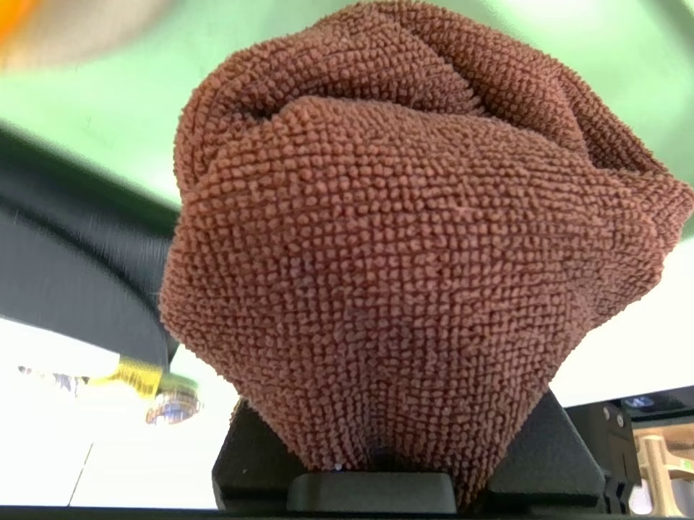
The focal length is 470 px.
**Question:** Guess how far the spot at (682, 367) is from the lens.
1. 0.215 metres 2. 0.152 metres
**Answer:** 1

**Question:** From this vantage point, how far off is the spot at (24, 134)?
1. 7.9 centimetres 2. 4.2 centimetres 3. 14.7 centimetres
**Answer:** 3

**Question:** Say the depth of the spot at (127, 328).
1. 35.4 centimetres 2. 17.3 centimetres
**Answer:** 2

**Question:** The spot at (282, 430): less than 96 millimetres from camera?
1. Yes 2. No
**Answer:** 1

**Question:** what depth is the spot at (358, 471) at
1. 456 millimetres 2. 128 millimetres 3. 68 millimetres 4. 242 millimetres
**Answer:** 3

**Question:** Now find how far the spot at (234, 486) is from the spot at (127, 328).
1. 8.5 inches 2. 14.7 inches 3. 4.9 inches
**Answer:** 3

